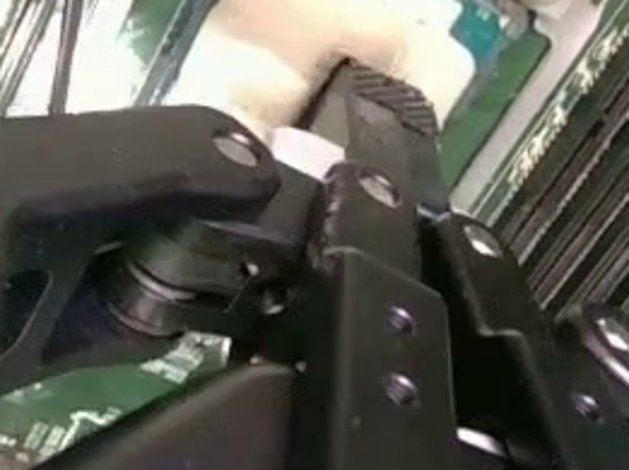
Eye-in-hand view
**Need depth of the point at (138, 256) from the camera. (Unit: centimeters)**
About 11.1 centimeters

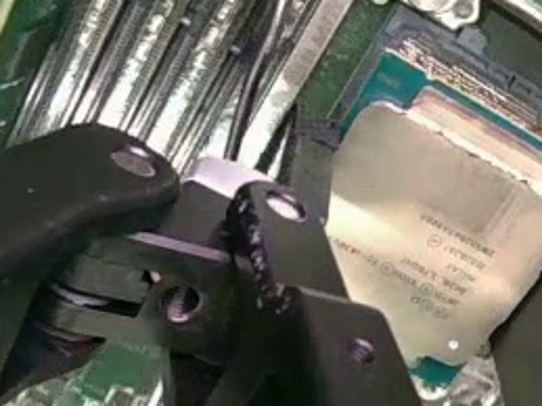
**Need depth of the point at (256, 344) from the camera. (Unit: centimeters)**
About 9.6 centimeters

